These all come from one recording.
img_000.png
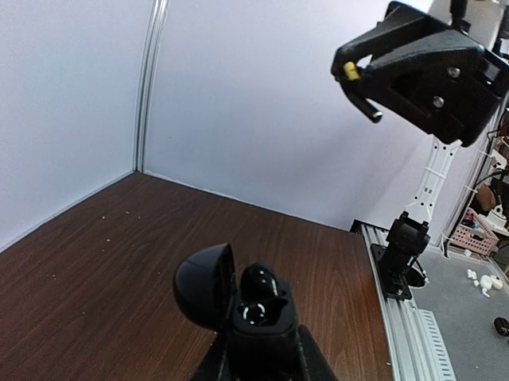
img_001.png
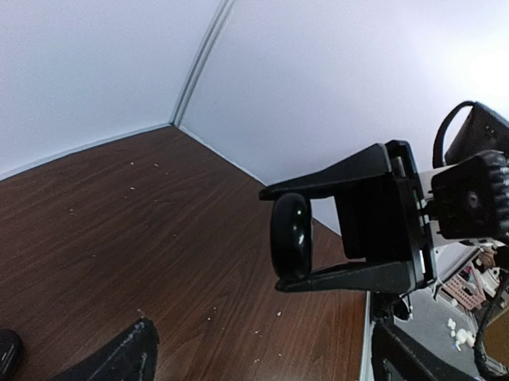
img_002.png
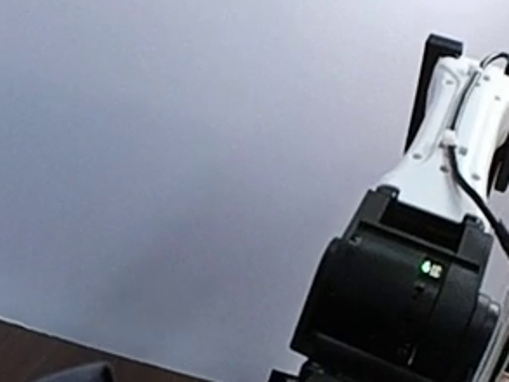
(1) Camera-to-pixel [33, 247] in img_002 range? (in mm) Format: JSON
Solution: {"value_mm": 757}
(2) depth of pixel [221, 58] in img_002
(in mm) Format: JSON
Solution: {"value_mm": 745}
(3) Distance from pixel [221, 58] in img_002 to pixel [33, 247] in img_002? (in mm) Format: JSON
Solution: {"value_mm": 359}
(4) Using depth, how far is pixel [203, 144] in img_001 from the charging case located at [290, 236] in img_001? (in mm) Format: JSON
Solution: {"value_mm": 752}
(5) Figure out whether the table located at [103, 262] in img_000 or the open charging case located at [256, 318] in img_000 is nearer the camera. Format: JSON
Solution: {"value": "open charging case"}
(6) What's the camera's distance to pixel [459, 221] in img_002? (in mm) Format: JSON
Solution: {"value_mm": 272}
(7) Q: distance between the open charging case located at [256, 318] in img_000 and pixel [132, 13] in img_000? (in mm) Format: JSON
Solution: {"value_mm": 783}
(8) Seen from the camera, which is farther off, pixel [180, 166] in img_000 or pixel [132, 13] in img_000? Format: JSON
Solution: {"value": "pixel [180, 166] in img_000"}
